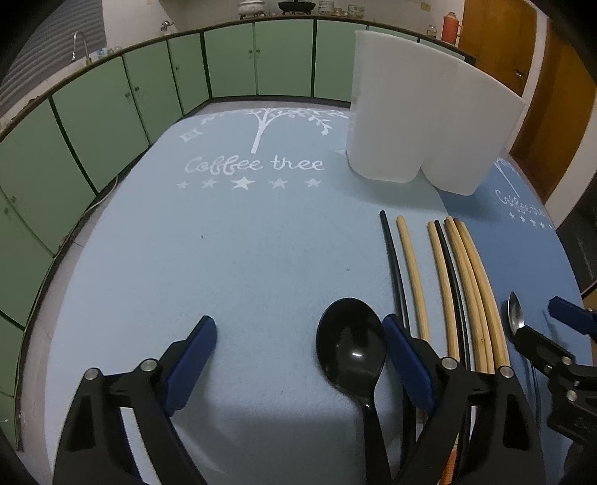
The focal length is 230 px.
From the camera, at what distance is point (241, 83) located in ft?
4.881

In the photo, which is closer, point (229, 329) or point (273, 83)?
point (229, 329)

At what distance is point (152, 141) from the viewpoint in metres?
1.150

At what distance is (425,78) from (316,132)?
0.143 metres

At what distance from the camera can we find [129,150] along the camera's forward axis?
0.994 metres

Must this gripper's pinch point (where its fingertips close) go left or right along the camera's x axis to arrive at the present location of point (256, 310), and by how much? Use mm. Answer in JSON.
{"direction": "left", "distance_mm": 23}

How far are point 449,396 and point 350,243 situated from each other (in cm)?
10.8

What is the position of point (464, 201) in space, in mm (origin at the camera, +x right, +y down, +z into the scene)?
(162, -51, 176)

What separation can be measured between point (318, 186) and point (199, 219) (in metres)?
0.094

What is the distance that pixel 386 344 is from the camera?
9.8 cm

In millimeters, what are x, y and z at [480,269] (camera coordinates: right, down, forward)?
(133, 11, 129)

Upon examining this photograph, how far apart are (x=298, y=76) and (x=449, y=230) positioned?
1.827m

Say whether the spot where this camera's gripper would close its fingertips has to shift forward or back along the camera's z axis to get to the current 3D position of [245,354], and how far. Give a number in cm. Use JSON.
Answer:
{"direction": "back", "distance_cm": 2.5}

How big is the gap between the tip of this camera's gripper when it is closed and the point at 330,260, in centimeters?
3.7

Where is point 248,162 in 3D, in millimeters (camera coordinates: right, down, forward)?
(-45, -83, 193)

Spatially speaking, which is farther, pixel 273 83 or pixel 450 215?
pixel 273 83

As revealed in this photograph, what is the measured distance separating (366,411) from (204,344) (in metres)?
0.082

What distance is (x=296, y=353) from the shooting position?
107 millimetres

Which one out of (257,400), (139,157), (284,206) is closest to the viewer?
(257,400)

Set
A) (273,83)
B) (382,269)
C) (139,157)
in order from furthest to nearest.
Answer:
1. (273,83)
2. (139,157)
3. (382,269)

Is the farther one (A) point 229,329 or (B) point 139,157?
(B) point 139,157

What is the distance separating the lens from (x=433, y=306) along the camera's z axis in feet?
0.394

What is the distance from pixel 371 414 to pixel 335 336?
0.140 ft

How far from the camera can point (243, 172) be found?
184 mm

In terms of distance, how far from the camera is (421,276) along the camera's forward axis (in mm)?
132

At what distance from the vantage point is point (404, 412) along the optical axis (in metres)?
0.085

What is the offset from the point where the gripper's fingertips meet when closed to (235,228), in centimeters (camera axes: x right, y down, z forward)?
(-4.2, -5.2, 1.9)
